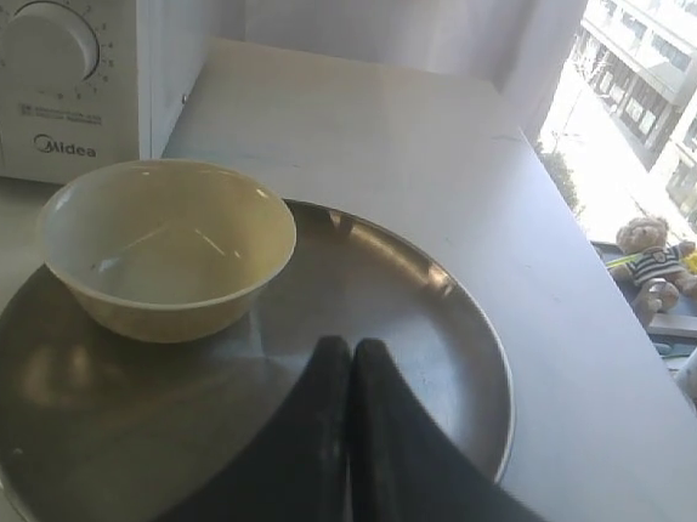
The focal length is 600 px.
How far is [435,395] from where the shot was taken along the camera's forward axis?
12.68 inches

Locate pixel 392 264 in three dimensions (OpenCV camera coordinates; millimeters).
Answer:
(30, 2, 399)

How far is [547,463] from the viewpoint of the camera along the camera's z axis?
308 mm

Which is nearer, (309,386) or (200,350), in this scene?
(309,386)

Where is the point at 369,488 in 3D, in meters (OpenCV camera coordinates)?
(0.003, 0.029, 0.078)

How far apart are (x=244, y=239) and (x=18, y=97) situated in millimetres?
153

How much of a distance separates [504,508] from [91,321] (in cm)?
29.3

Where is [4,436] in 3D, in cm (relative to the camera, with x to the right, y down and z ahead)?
(-14.4, 7.3, 25.9)

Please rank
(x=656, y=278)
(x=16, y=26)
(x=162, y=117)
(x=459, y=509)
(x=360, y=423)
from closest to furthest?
(x=459, y=509), (x=360, y=423), (x=16, y=26), (x=162, y=117), (x=656, y=278)

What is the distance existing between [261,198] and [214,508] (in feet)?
1.028

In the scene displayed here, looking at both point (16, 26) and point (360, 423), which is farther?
point (16, 26)

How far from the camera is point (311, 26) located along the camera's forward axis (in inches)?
29.75

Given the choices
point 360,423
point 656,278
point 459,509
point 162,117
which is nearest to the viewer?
point 459,509

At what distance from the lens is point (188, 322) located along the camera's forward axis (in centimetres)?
29.4

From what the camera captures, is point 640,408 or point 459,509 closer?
point 459,509

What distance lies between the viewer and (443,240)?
44.9 centimetres

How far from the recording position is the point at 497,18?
74.7cm

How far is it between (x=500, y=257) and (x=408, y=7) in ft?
1.424

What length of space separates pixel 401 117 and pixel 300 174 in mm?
179

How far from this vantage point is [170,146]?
1.599 ft

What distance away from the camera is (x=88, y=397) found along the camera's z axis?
0.933ft

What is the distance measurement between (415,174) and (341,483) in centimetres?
47.0

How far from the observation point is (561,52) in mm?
772
